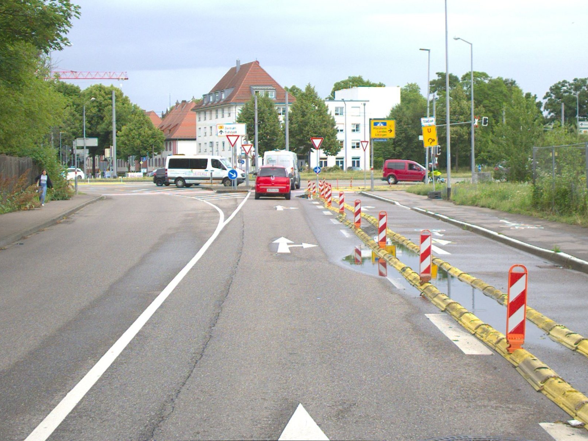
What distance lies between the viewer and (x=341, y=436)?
684 centimetres

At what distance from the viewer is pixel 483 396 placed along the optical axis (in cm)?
818

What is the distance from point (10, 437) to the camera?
688 centimetres

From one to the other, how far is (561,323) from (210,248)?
35.6ft

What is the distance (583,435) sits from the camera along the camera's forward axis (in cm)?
699

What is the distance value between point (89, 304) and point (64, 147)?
164ft

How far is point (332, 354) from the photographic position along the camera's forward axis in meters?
9.87

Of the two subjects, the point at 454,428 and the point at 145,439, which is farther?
the point at 454,428

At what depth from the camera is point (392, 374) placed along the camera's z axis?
8980 mm

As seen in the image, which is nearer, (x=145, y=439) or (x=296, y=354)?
(x=145, y=439)

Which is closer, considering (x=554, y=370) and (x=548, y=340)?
(x=554, y=370)

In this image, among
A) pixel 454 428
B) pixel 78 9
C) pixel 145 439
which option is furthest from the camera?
pixel 78 9

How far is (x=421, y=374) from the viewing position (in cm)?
904

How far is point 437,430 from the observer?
23.3 ft

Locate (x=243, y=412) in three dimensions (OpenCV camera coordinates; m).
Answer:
(-0.30, 1.13, 7.51)

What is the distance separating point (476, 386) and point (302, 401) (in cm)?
142

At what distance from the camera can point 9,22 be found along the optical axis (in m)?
26.1

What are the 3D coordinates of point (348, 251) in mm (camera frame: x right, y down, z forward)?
(933, 520, 21464)

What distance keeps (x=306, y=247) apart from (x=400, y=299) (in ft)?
26.3

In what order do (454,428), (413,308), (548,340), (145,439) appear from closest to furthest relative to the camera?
(145,439) < (454,428) < (548,340) < (413,308)

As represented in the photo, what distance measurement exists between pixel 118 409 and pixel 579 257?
566 inches

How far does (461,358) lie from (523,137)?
2646 inches

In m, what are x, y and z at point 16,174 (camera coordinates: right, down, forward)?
(-9.65, -1.61, 43.68)
